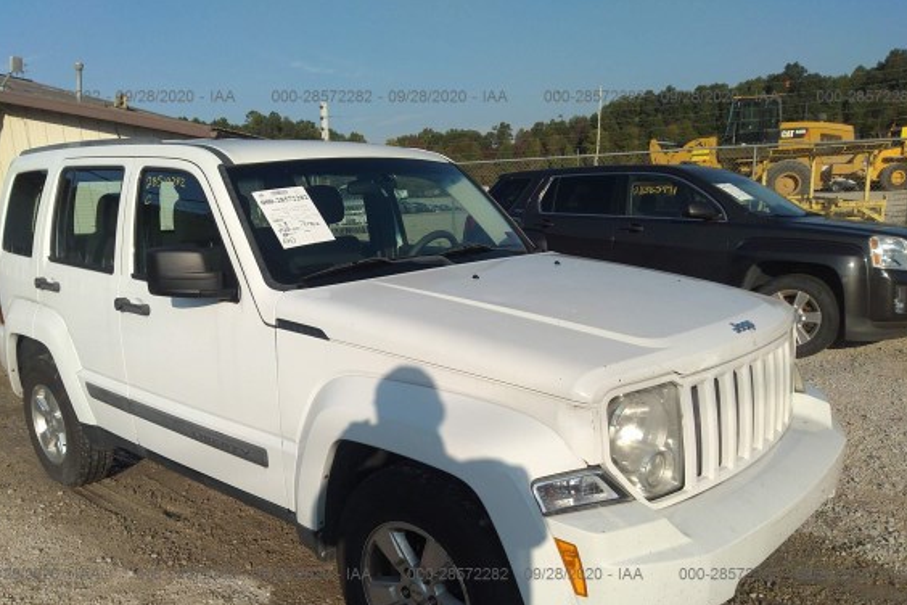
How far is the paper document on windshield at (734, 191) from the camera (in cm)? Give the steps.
Edge pixels: (715, 186), (753, 198)
True span ~ 40.1 cm
Span in the image = sqrt((753 - 715)**2 + (198 - 186)**2) = 40 px
Focal length ~ 760 px
Distance from the camera = focal length * true span / span in the image = 760 * 40.1 / 40 = 761.9 cm
